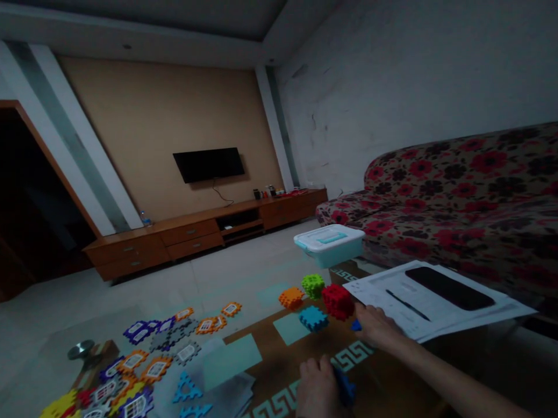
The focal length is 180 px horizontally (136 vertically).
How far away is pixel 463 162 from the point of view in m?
1.218

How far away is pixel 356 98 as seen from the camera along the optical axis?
1680 millimetres

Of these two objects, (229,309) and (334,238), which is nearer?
(229,309)

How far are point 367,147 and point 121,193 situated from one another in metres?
2.541

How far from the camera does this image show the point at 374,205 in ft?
4.858

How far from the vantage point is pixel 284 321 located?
48.8cm

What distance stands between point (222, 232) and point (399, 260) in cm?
157.1

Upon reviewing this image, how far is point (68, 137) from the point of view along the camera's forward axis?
138.2cm

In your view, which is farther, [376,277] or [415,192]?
[415,192]

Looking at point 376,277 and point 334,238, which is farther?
point 334,238

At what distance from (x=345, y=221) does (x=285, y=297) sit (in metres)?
0.897

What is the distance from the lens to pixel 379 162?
1638 millimetres

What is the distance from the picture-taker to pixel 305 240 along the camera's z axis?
75.0 centimetres

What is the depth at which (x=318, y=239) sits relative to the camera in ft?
2.427

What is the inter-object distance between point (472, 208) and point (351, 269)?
1049 millimetres

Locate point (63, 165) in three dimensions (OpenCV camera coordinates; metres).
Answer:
(-1.934, -0.522, 1.498)

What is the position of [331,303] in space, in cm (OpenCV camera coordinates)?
(12.7, 31.0, 47.6)

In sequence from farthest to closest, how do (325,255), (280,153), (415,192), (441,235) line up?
(280,153) > (415,192) > (441,235) > (325,255)

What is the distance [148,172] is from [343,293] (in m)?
2.233

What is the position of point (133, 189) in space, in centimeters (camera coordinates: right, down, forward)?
(-154.4, -27.2, 184.0)

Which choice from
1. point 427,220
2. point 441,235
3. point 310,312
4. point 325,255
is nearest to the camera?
point 310,312

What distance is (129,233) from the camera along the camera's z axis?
190.3 cm

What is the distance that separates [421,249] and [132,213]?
2.439 m
